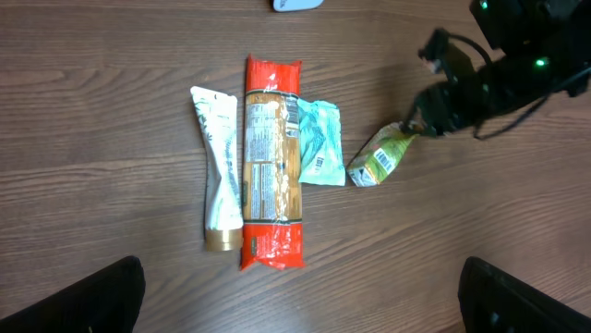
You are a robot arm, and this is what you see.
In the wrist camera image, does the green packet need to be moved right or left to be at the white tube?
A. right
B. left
B
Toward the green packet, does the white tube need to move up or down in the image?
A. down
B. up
A
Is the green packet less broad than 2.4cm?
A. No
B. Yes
A
